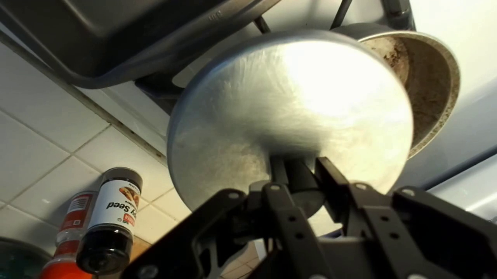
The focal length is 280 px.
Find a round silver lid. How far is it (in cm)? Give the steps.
Position in the image: (233, 109)
Edge pixels: (168, 128), (410, 104)
Span in pixels = sqrt((410 - 168)**2 + (128 - 104)**2) = 243 px
True span ~ 13.5 cm
Distance = focal length * true span / span in pixels = 280 * 13.5 / 243 = 15.6 cm
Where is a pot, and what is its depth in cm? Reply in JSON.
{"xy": [430, 88], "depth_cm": 27.6}
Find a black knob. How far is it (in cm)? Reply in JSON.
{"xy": [301, 180], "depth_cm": 15.0}
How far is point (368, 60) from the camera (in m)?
0.144
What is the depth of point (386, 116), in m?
0.162
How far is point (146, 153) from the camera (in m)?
0.328
